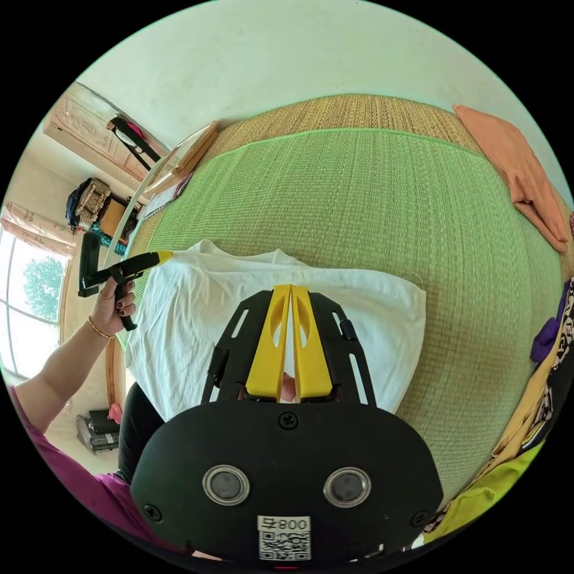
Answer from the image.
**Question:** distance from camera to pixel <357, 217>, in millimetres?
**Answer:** About 210 millimetres

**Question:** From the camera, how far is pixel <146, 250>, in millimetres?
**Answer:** About 464 millimetres

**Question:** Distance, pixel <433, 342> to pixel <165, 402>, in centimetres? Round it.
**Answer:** About 48 centimetres

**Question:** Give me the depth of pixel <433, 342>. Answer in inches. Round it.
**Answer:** About 6 inches

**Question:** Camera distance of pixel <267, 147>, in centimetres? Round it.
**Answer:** About 33 centimetres

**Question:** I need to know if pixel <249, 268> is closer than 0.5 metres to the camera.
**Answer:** Yes

